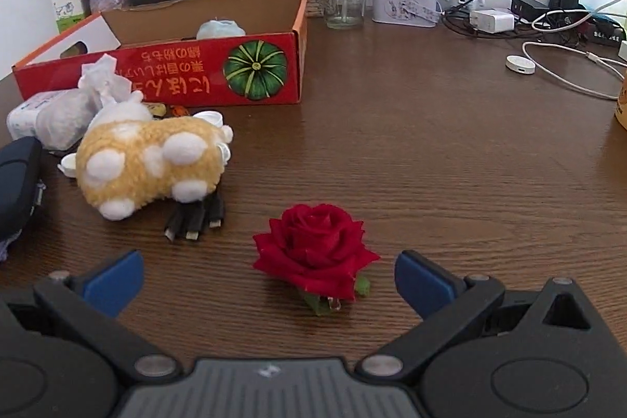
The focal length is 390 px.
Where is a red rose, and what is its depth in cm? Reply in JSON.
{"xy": [314, 248], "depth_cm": 17.9}
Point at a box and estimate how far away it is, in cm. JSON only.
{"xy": [258, 68], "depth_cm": 34.5}
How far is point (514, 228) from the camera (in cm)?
21.0
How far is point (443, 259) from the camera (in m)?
0.200
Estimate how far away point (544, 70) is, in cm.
39.3
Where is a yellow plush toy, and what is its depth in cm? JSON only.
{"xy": [134, 159], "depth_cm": 22.8}
